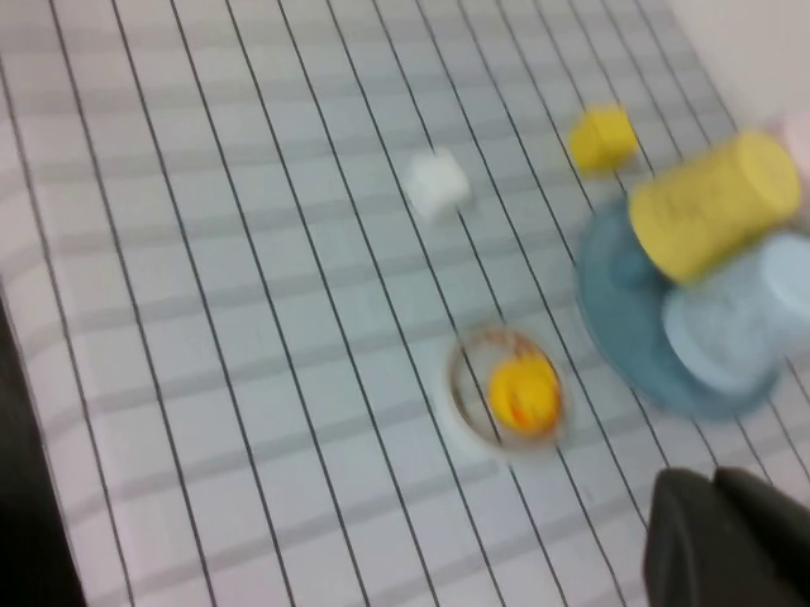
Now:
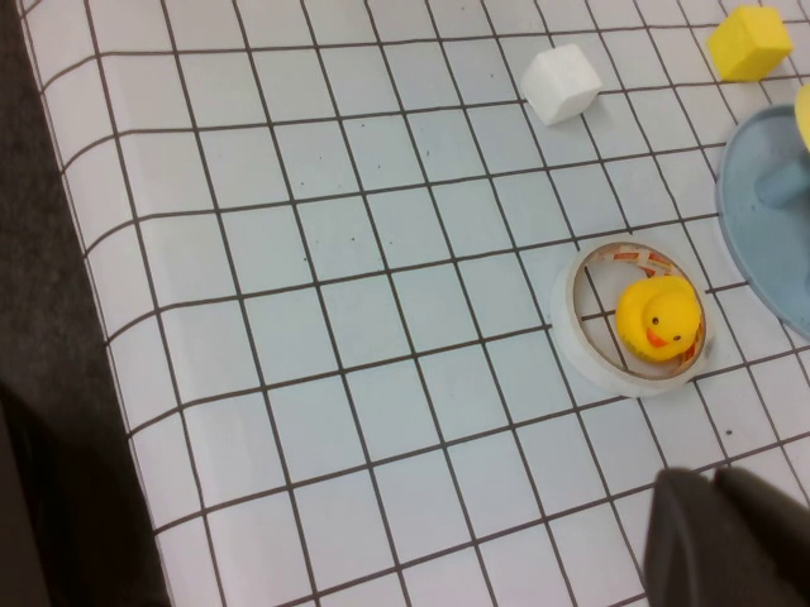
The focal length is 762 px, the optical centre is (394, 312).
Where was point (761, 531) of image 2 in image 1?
on the gripper
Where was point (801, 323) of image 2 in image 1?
[649, 388]
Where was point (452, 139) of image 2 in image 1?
[346, 244]
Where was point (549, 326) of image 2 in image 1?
[431, 404]
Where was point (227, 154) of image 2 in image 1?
[147, 266]
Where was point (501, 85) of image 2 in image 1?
[389, 193]
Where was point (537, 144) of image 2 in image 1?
[420, 244]
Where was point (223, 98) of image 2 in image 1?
[143, 218]
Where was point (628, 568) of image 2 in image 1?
out of view
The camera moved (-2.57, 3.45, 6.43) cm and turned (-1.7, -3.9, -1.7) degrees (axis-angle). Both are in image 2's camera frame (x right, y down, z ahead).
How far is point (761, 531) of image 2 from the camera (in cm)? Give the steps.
In image 1: it moves with the camera, so can't triangulate
Depth ≈ 9.3 cm
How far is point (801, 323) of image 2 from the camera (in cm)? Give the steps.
In image 1: (649, 388)
Lens distortion: small
Without the rotation = (649, 388) rotated by (1.7, 3.9, 1.7) degrees = (705, 375)
Shift in x = 705 − 801 = -96 px
Pixels from centre = 705 − 394 = 311 px
Depth = (focal length × move right − pixels from centre × move ahead) / shift = (762 × (-2.57) − 311 × 6.43) / (-96) = (-1958.34 − 1999.73) / (-96) = -3958.07 / (-96) = 41.2 cm
